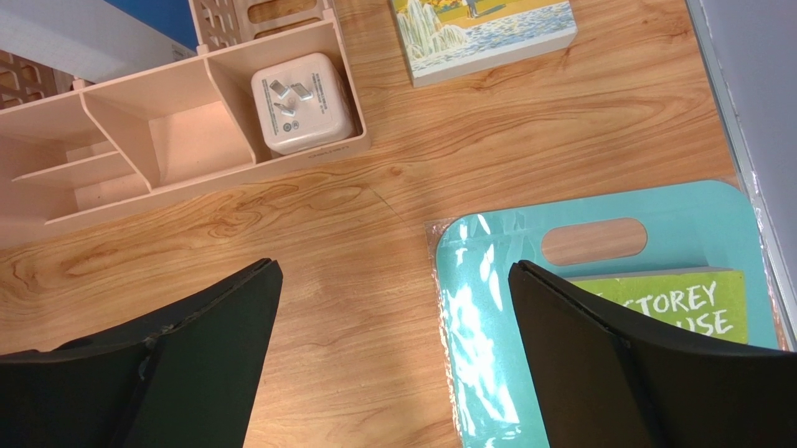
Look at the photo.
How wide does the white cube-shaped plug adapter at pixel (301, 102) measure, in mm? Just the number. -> 58
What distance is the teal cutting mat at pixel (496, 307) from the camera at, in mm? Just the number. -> 317
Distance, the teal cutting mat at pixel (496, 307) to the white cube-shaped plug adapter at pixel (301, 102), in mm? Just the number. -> 210
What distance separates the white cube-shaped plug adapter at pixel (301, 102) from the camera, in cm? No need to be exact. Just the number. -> 26
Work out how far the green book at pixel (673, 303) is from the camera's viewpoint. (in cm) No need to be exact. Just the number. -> 28
